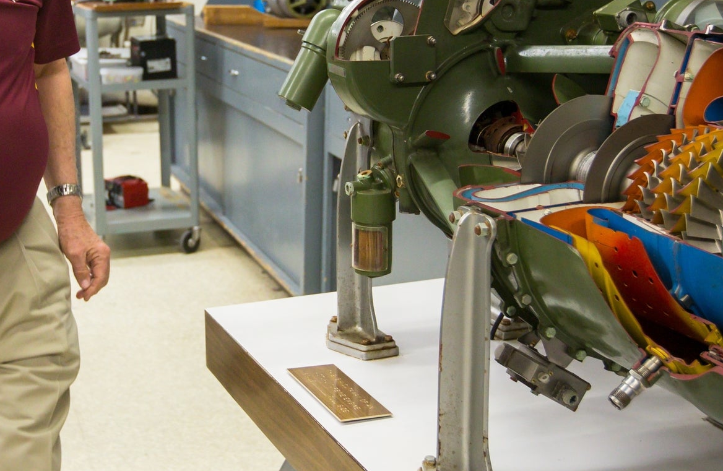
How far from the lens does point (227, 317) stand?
1574 millimetres

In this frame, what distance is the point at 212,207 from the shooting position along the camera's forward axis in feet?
14.2

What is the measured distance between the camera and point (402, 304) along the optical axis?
5.42ft

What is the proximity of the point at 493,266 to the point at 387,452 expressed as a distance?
250 mm

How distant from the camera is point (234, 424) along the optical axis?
2.75 m

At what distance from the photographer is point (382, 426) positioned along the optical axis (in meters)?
1.25

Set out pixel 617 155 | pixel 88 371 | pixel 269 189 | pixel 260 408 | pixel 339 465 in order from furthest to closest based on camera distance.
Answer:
1. pixel 269 189
2. pixel 88 371
3. pixel 260 408
4. pixel 339 465
5. pixel 617 155

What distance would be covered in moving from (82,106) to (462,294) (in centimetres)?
588

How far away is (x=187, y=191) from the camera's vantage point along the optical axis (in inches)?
183

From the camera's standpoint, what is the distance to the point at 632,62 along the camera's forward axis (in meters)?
1.09

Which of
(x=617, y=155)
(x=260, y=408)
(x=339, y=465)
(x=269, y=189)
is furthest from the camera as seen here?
(x=269, y=189)

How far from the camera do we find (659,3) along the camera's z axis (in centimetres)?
265

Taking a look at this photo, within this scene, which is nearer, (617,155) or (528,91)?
(617,155)

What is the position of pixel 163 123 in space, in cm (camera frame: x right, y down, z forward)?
(-89, -50, 463)

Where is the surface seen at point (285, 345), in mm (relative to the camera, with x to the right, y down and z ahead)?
(-107, 153, 1480)

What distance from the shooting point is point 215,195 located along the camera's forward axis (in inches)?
171

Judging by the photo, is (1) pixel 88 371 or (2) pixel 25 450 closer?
(2) pixel 25 450

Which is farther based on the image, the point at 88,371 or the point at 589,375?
the point at 88,371

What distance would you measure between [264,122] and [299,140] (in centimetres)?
36

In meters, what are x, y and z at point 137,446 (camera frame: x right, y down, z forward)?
(-0.56, 0.52, 2.61)

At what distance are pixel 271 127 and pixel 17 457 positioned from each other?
222 cm

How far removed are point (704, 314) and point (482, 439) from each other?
27 cm

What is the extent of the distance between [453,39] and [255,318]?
0.54 m
